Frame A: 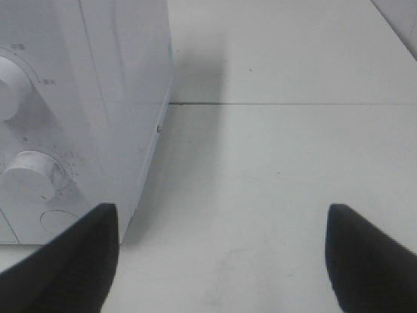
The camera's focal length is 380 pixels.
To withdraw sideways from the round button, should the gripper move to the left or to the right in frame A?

Right

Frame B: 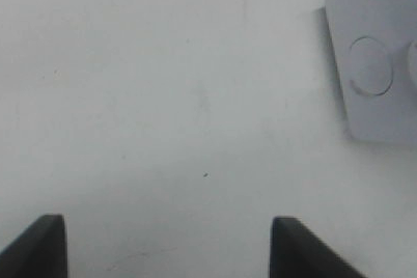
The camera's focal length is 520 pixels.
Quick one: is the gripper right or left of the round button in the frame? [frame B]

Left

